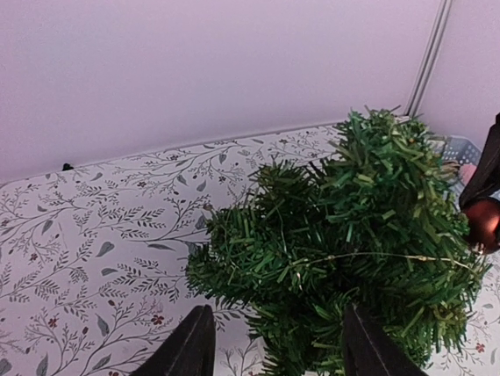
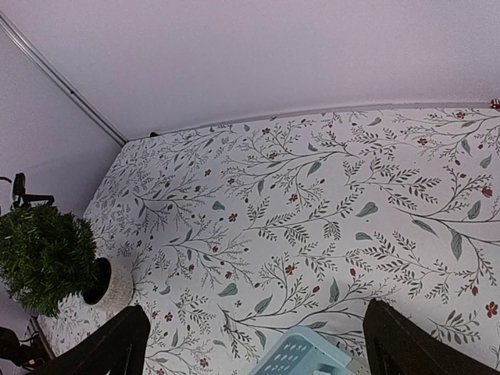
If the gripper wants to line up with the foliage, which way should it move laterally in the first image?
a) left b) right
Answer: b
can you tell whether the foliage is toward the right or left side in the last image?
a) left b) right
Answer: a
